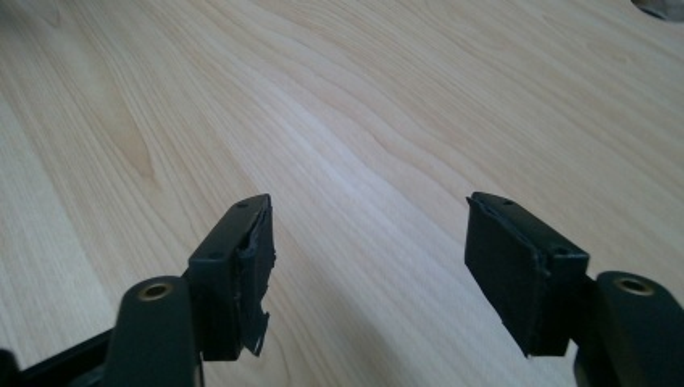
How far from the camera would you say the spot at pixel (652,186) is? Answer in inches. 7.5 inches.
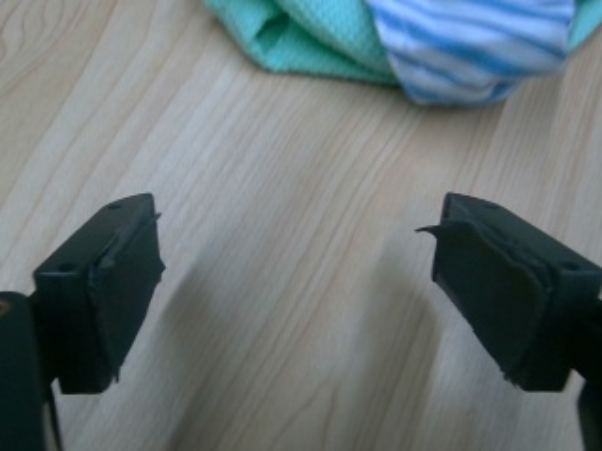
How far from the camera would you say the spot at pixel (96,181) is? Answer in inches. 4.7 inches.
